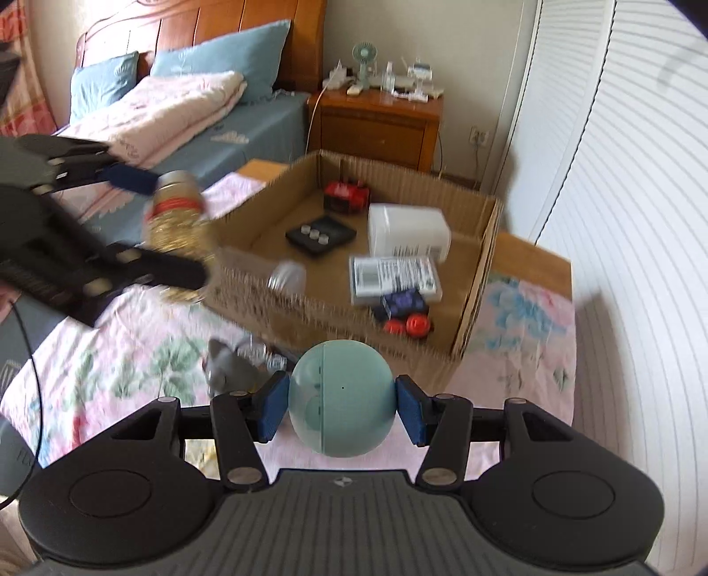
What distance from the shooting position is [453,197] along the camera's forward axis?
37.4 centimetres

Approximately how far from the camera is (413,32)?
995 millimetres

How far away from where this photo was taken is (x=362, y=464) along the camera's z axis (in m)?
0.233

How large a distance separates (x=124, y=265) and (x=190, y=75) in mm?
1321

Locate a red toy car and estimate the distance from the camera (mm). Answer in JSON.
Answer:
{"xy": [347, 195], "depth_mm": 392}

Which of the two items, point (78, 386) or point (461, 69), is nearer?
point (78, 386)

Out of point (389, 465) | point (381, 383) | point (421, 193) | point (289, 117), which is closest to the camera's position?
point (381, 383)

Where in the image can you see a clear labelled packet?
[396,276]

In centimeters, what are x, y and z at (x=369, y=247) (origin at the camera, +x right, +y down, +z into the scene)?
(3.0, -6.5, 37.1)

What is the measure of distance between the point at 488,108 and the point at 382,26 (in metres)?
0.579

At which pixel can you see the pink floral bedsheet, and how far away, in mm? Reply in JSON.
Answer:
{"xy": [132, 355], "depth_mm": 287}

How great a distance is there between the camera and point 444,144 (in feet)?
4.472

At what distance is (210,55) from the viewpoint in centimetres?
94.8

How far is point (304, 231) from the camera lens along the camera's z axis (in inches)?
14.27

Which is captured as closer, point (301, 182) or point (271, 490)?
point (271, 490)

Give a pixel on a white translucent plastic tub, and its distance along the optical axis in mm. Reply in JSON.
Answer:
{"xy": [407, 234], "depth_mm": 326}

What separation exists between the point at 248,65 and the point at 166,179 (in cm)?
112.7

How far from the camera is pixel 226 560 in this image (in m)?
0.033

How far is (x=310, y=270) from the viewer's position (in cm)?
34.3

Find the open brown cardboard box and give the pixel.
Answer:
[474, 274]

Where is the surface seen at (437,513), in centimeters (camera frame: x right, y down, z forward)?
(1.5, 3.4, 4.4)

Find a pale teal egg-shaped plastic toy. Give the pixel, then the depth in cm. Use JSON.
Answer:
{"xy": [340, 398], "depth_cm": 12.9}

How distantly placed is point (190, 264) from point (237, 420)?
9.1cm
